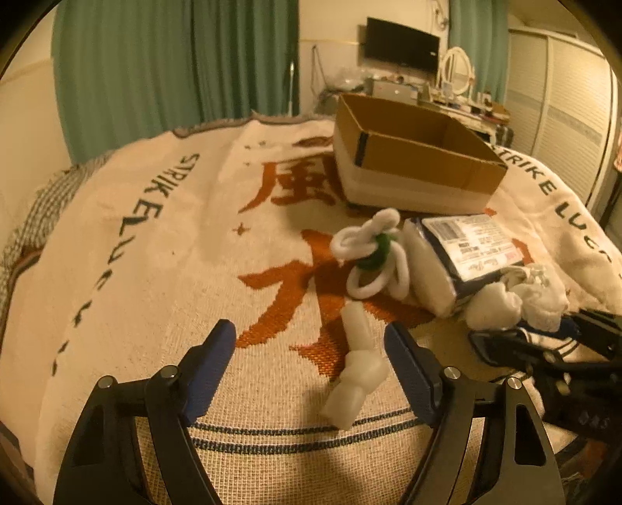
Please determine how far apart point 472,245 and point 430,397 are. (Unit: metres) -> I get 0.149 m.
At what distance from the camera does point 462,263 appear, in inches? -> 5.9 in or so.
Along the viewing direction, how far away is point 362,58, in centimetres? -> 143.9 cm.
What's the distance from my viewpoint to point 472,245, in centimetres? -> The camera is 16.2 cm from point 472,245.
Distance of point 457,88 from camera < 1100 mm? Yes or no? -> no
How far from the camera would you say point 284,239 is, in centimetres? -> Around 25.0 cm.
